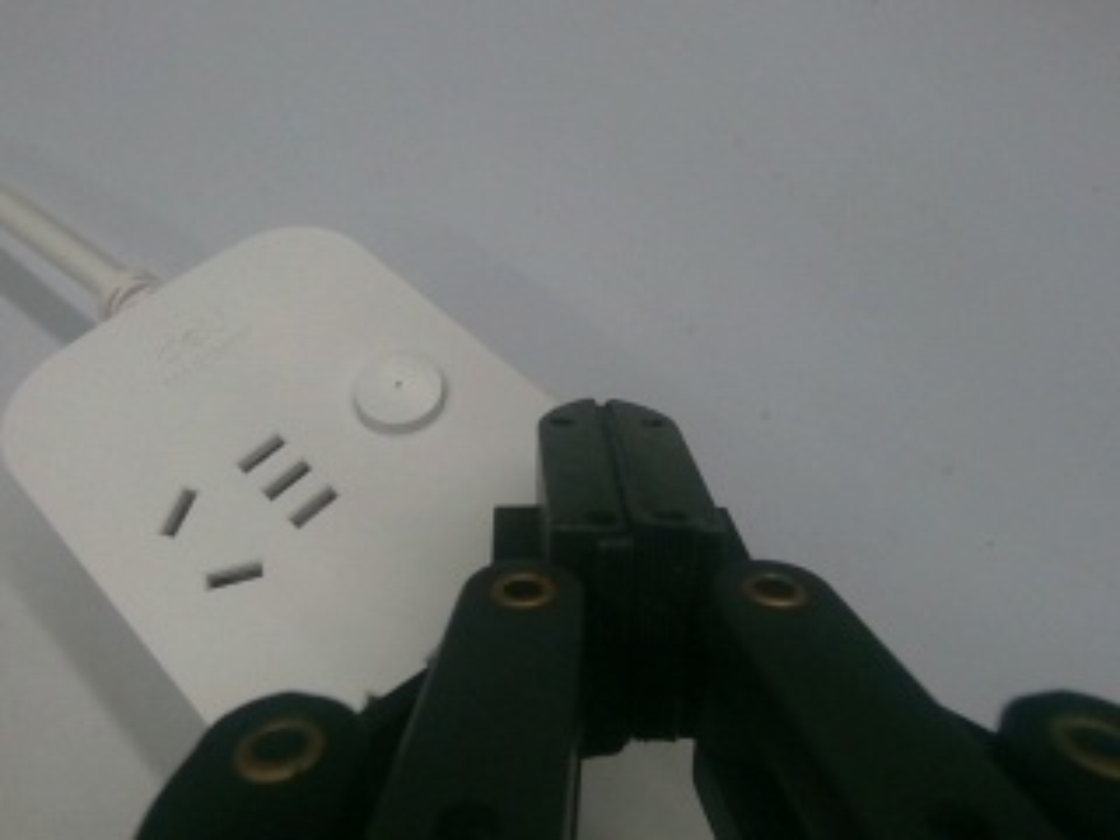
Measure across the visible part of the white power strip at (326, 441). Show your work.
Actual span ≈ 6.6 cm
Endpoints: (116, 607), (466, 332)
Span in the image = √((466 - 116)² + (607 - 332)²) = 445 px
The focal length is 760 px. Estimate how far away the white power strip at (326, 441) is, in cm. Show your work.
Depth = focal length · actual span / span in the image = 760 · 6.6 / 445 = 11.3 cm
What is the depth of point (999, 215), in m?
0.195
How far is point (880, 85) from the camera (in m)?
0.221
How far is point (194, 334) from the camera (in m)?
0.127
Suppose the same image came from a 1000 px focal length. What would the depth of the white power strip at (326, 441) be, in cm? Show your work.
Depth = focal length · actual span / span in the image = 1000 · 6.6 / 445 = 14.8 cm
